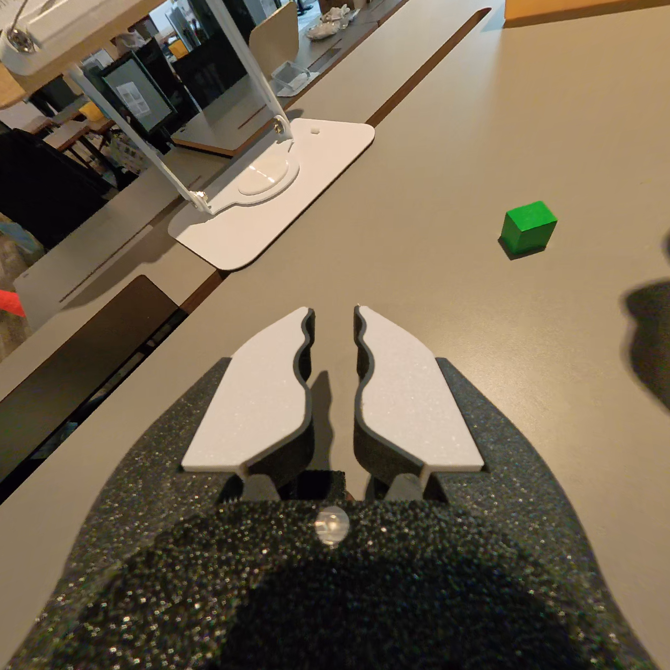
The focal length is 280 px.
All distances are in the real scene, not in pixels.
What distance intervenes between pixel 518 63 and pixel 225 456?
429 millimetres

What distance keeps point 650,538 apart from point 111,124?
3.921 meters

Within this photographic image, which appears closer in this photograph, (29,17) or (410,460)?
(410,460)

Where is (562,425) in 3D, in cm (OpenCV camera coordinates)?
(10.6, 4.2, 13.1)

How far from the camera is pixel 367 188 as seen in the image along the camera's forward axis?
26.1 cm

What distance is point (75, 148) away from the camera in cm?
395.4

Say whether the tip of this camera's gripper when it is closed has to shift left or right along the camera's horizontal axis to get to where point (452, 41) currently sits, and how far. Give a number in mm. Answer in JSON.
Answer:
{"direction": "right", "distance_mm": 148}

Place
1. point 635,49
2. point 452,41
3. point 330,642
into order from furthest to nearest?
point 452,41 > point 635,49 > point 330,642

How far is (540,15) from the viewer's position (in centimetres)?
31.7

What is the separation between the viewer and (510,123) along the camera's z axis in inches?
9.58

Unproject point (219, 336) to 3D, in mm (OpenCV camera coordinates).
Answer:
(-93, 1, 226)

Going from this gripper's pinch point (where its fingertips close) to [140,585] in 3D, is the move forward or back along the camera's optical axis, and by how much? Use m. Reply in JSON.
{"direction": "back", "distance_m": 0.101}

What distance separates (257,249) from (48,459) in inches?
9.21

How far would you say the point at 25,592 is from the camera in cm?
17.0

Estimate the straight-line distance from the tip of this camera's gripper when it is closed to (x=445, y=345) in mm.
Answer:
71

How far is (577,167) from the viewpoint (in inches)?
7.83

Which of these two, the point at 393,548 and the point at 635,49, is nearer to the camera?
the point at 393,548

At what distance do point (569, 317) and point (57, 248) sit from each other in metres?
2.279

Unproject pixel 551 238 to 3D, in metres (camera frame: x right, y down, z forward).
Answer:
(0.138, -0.061, 0.178)

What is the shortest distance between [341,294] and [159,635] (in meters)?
0.187

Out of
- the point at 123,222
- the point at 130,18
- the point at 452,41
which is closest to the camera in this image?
the point at 130,18

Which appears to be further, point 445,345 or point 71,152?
point 71,152

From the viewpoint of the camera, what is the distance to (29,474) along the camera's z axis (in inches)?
8.91

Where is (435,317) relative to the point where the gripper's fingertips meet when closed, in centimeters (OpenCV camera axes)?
(6.4, -0.2, 3.3)

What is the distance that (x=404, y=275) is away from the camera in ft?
0.656

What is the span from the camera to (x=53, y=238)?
183.4 centimetres

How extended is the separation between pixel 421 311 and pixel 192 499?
0.158 metres
